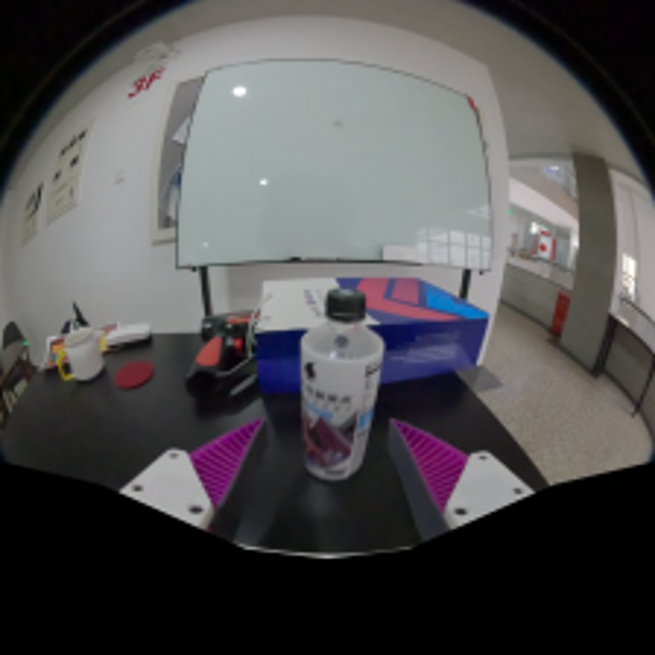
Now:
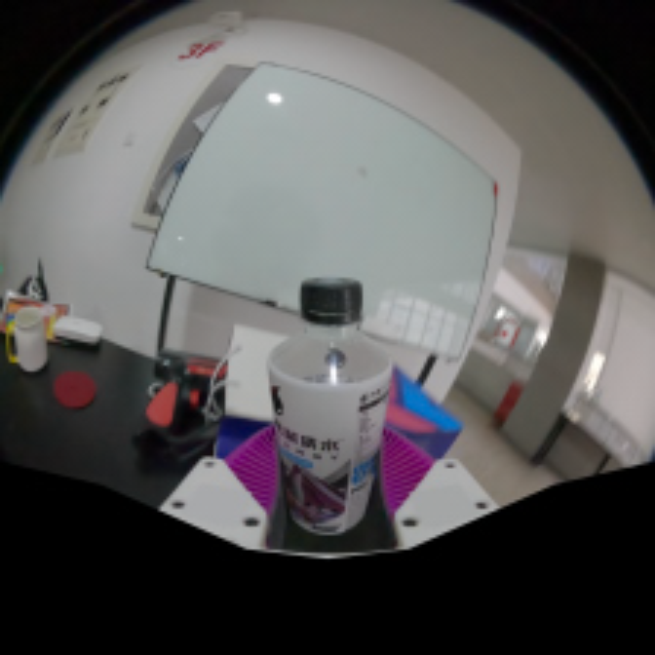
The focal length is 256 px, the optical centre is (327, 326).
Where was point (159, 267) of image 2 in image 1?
[188, 264]
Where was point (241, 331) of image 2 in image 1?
[270, 285]
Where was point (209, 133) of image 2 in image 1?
[190, 143]
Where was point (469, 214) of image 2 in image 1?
[454, 132]
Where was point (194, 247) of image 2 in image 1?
[213, 236]
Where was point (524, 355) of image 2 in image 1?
[567, 266]
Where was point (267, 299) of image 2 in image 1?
[291, 257]
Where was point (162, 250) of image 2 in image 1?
[185, 250]
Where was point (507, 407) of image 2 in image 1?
[561, 321]
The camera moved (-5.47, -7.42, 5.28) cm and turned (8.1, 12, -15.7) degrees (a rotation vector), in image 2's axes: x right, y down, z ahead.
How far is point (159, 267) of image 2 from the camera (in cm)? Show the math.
Match in image 1: (188, 264)
Lens distortion: too large to triangulate
Depth ≈ 61.7 cm
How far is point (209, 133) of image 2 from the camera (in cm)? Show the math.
Match in image 1: (190, 143)
Lens distortion: too large to triangulate
Depth ≈ 56.3 cm
